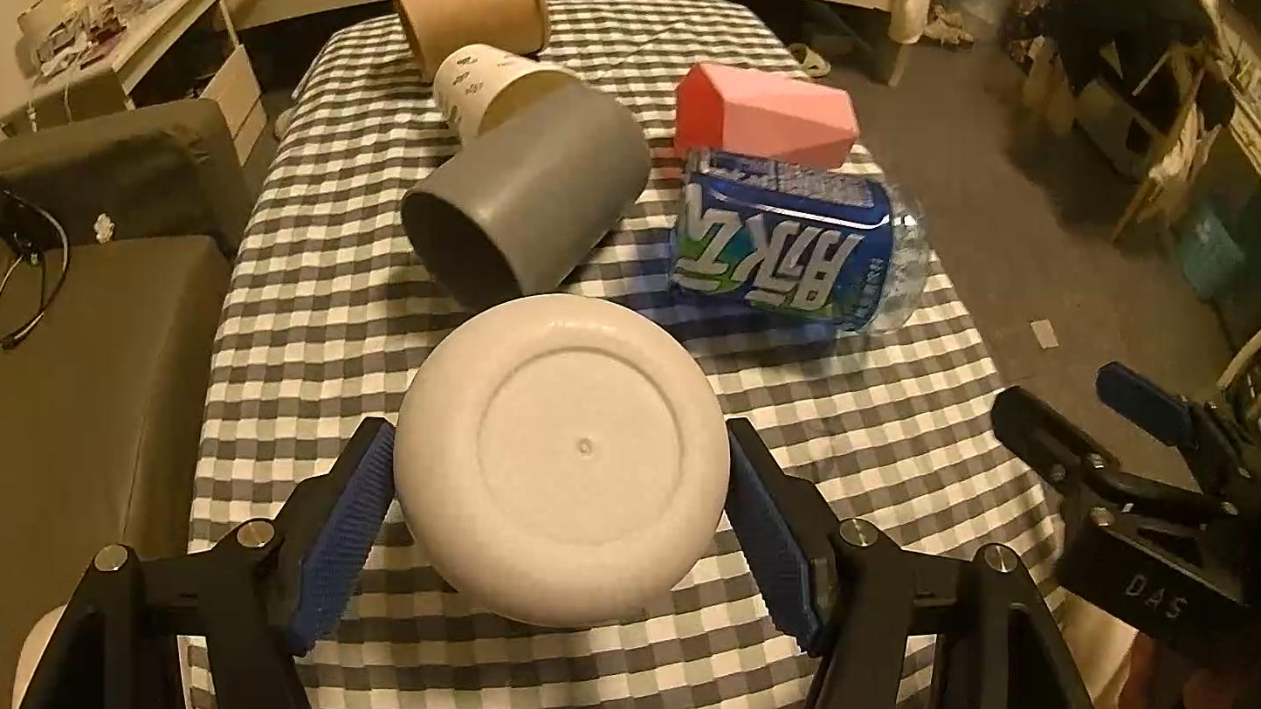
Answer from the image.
Question: If the smooth white cylindrical cup near (485, 85) and the pink foam block near (756, 113) were packed in a box in reverse order from how the photo shows them, which side would the smooth white cylindrical cup near (485, 85) be on, left or right?
(A) left (B) right
Answer: B

Question: Viewed upside down, would the matte grey cup near (519, 207) look lower in the photo than the smooth white cylindrical cup near (485, 85)?
(A) yes (B) no
Answer: B

Question: If this photo were flipped upside down, would the matte grey cup near (519, 207) appear below the smooth white cylindrical cup near (485, 85)?
(A) yes (B) no
Answer: B

Question: One person says the smooth white cylindrical cup near (485, 85) is left of the pink foam block near (756, 113) in the camera view; another says right. Which word did the mistaken person use: right or left?
(A) left (B) right
Answer: B

